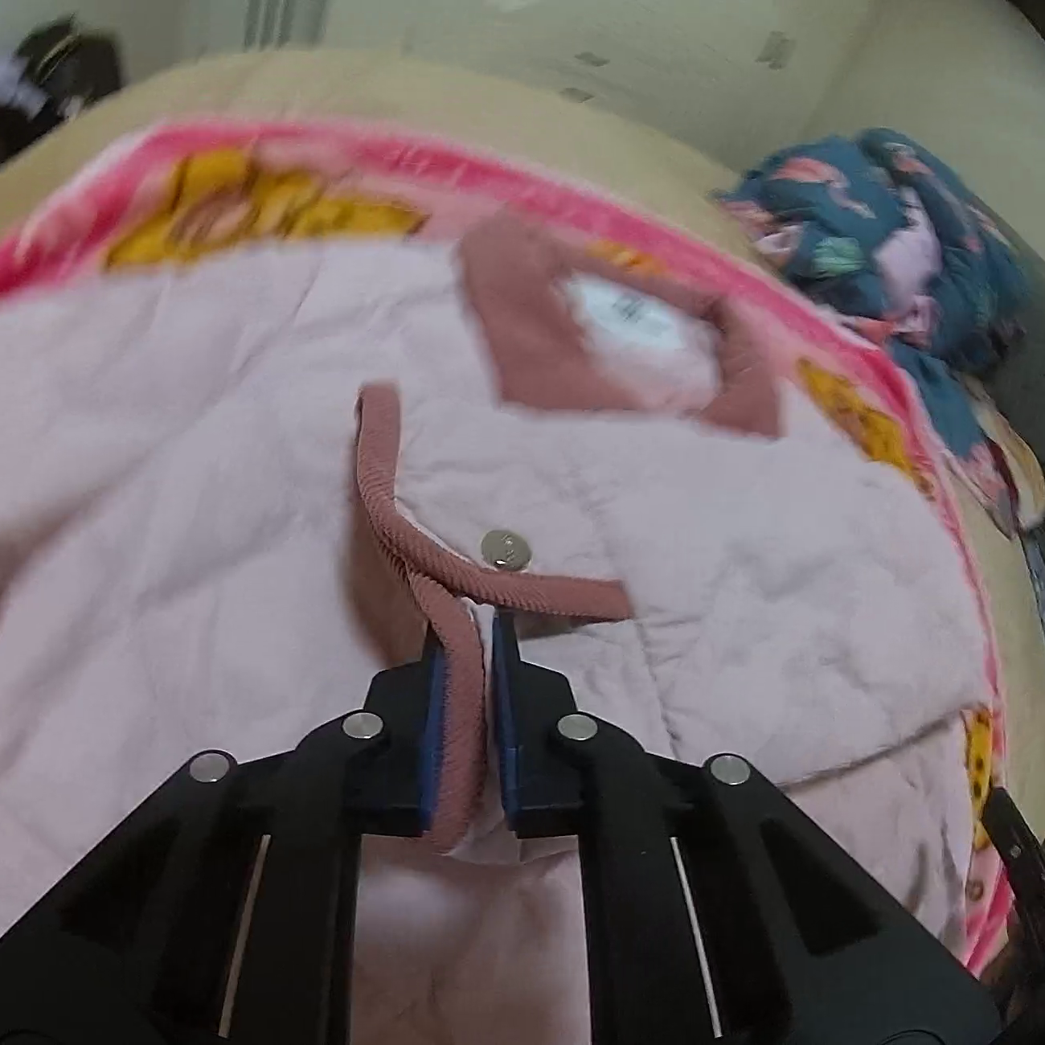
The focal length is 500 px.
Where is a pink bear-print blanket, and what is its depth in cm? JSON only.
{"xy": [276, 170], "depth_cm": 30.6}
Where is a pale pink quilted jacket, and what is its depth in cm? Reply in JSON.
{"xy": [164, 451], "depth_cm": 15.1}
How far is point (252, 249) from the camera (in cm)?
21.9
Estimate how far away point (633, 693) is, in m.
0.13
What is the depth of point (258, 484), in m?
0.16
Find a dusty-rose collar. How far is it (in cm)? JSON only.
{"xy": [534, 322], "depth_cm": 23.8}
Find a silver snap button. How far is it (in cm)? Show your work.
Pixel: (506, 551)
Edges: (481, 551), (530, 551)
Span in pixels = 530 - 481 = 49 px
Actual span ≈ 1.4 cm
Depth = focal length * actual span / span in pixels = 500 * 1.4 / 49 = 14.3 cm
